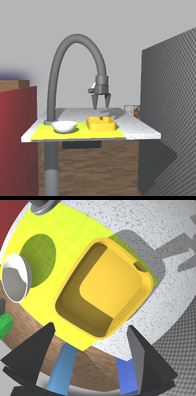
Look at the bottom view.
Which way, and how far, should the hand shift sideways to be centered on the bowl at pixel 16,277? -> 24.2cm left.
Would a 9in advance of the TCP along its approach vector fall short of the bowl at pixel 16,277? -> Nope.
